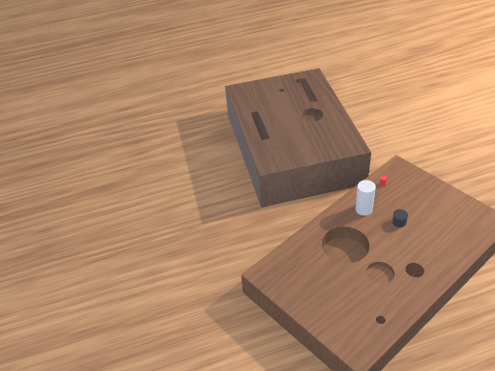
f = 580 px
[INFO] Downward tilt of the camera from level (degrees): 44°
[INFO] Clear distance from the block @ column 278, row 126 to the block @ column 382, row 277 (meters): 0.008 metres
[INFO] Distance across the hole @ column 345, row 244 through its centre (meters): 0.040 metres
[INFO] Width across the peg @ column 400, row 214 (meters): 0.012 metres
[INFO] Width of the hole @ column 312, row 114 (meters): 0.022 metres
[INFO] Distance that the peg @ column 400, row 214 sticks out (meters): 0.010 metres
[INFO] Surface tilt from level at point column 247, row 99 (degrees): 0°
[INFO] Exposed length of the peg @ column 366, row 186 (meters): 0.029 metres
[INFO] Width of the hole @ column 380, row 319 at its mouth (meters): 0.007 metres
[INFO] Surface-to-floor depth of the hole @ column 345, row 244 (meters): 0.015 metres
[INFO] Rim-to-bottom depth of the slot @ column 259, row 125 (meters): 0.016 metres
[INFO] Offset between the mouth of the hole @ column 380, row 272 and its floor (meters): 0.005 metres
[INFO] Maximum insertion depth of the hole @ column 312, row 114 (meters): 0.007 metres
